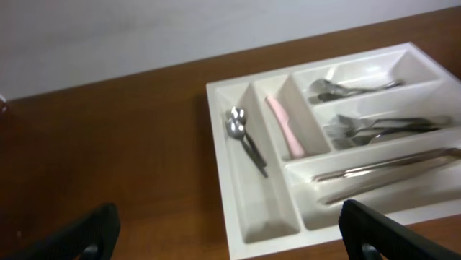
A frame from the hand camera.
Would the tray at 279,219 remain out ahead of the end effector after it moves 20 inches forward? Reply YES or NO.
NO
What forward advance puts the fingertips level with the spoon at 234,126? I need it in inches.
13.0 inches
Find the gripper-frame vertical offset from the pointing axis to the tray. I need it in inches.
down by 7.6 inches
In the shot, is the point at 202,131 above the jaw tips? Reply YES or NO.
YES
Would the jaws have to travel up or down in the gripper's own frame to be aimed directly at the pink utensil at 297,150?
down
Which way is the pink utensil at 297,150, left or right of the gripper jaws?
right
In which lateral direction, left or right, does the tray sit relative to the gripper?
right
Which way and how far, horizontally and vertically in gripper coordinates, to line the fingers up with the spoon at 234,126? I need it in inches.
right by 0.2 inches / down by 4.6 inches
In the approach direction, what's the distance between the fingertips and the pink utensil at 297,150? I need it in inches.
11.0 inches
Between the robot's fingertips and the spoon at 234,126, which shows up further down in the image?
the robot's fingertips
